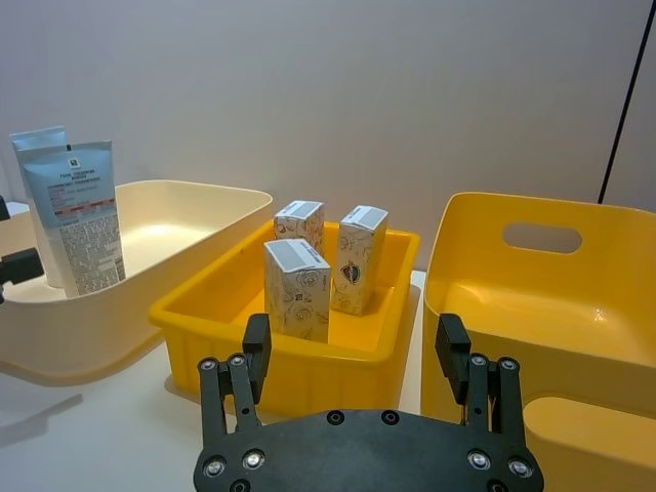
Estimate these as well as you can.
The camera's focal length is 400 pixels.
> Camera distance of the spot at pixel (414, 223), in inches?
Its depth is about 20.4 inches.
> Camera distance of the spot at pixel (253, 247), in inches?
Its depth is about 17.1 inches.
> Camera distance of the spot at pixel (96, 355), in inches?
Its depth is about 12.6 inches.
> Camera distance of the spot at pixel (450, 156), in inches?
Its depth is about 18.6 inches.
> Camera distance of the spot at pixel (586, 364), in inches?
Its depth is about 7.0 inches.
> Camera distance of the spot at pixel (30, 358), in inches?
Its depth is about 12.2 inches.
